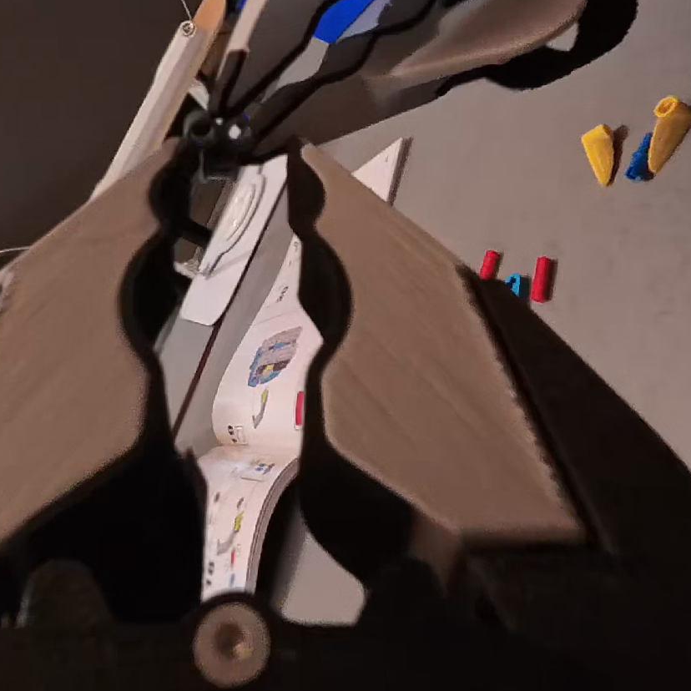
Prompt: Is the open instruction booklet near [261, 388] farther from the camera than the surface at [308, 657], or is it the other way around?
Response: The open instruction booklet near [261, 388]

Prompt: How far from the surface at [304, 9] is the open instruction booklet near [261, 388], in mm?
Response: Roughly 265mm

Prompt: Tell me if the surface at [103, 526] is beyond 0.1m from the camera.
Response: No

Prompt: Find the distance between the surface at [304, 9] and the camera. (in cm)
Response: Roughly 14.1cm

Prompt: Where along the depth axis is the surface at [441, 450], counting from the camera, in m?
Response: Roughly 0.077m

